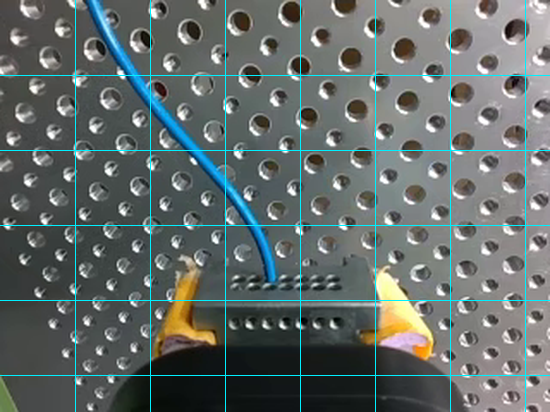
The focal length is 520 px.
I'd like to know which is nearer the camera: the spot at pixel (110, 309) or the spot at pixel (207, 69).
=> The spot at pixel (207, 69)
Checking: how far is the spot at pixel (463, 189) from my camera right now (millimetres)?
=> Approx. 223 millimetres
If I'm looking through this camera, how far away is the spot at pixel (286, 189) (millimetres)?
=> Approx. 229 millimetres
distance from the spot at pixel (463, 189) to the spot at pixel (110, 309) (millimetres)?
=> Approx. 183 millimetres
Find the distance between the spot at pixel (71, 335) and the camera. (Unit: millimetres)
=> Approx. 280 millimetres
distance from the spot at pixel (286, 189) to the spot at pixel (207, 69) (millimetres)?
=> Approx. 61 millimetres
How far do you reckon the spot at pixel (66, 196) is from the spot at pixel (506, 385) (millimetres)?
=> Approx. 238 millimetres
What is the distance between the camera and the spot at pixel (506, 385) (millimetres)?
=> Approx. 262 millimetres
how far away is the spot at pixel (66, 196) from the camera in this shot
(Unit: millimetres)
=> Approx. 247 millimetres
